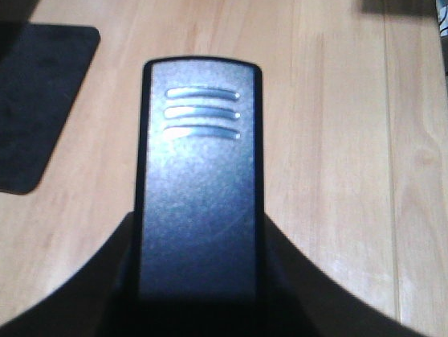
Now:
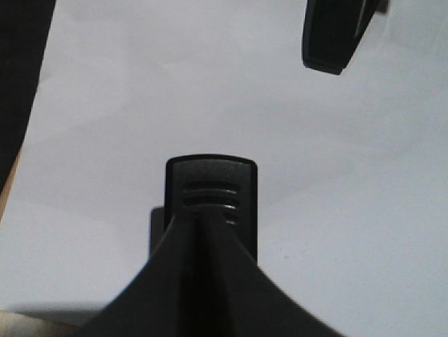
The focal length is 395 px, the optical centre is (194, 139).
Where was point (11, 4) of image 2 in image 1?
[54, 42]
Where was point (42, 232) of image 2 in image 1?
[70, 197]
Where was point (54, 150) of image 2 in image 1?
[79, 141]
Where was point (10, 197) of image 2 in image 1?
[50, 174]
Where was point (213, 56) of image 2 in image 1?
hidden
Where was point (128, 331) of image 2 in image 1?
on the gripper
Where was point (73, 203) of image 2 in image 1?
[91, 177]
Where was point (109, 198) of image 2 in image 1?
[115, 173]
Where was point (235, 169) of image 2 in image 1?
moved
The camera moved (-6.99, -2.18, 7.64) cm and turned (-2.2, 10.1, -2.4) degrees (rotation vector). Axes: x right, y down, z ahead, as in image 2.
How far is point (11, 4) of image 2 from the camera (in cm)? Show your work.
Match in image 1: (54, 42)
Lens distortion: small
Corrected for the turn = (54, 42) rotated by (2.2, -10.1, 2.4) degrees = (-28, 9)
Disparity in x = -28 - 11 = -39 px
Pixels from centre = -28 - 194 = -222 px
Depth = (focal length · move right - pixels from centre · move ahead) / disparity = (395 · (-6.99) - (-222) · 7.64) / (-39) = (-2761.05 - (-1696.08)) / (-39) = -1064.97 / (-39) = 27.3 cm
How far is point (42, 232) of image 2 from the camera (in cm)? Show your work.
Match in image 1: (70, 197)
Lens distortion: small
Corrected for the turn = (70, 197) rotated by (2.2, -10.1, 2.4) degrees = (-13, 178)
Disparity in x = -13 - 42 = -55 px
Pixels from centre = -13 - 194 = -207 px
Depth = (focal length · move right - pixels from centre · move ahead) / disparity = (395 · (-6.99) - (-207) · 7.64) / (-55) = (-2761.05 - (-1581.48)) / (-55) = -1179.57 / (-55) = 21.4 cm
